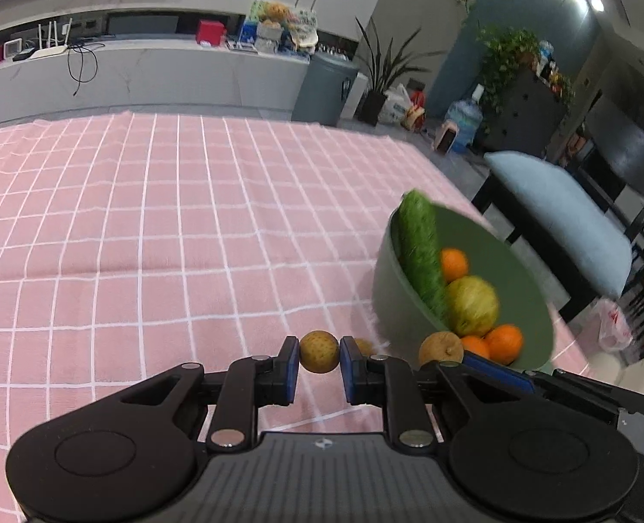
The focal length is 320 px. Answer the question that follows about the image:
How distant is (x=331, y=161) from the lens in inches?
19.21

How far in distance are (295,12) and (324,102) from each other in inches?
24.85

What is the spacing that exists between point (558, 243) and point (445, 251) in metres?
0.435

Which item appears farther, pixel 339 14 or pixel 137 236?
pixel 339 14

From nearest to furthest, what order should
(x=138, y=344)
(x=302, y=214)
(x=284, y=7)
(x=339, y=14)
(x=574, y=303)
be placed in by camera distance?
(x=138, y=344) < (x=302, y=214) < (x=574, y=303) < (x=284, y=7) < (x=339, y=14)

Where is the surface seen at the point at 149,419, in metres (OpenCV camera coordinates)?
(-0.040, 0.036, 0.060)

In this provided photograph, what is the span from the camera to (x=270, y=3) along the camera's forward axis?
51.27 inches

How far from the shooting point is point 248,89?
4.822 ft

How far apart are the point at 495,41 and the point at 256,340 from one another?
108.20 inches

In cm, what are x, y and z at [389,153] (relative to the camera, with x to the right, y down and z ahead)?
(13.1, -21.0, 59.2)

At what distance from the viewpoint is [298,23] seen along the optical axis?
4.708 ft

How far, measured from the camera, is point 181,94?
52.60 inches

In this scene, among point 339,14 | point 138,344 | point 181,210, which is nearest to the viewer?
point 138,344

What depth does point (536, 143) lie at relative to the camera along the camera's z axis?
8.409 feet

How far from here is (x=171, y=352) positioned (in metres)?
0.205

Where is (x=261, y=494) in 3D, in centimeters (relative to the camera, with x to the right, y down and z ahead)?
(-1.1, 4.0, 4.4)

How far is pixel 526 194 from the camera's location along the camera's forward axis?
0.588 m

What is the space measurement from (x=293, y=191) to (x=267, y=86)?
1.405 m

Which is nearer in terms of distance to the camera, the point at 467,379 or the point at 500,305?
the point at 467,379

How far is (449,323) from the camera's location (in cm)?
27.9

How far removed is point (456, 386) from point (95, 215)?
0.331 metres

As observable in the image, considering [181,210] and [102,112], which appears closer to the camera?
[181,210]

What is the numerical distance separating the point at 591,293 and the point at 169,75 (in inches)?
70.12
